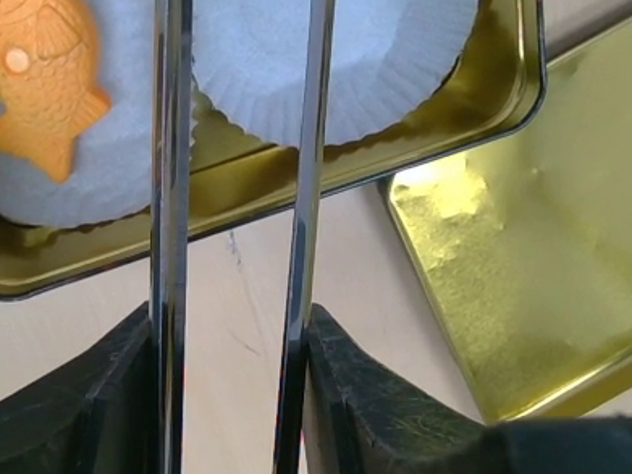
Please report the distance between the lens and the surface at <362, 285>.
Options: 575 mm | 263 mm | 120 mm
263 mm

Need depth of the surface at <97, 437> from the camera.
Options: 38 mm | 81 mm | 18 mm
81 mm

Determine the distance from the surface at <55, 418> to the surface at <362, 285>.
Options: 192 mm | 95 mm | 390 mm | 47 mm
192 mm

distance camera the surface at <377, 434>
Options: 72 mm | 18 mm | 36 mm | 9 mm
72 mm

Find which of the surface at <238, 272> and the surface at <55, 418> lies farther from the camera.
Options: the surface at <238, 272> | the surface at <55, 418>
the surface at <238, 272>

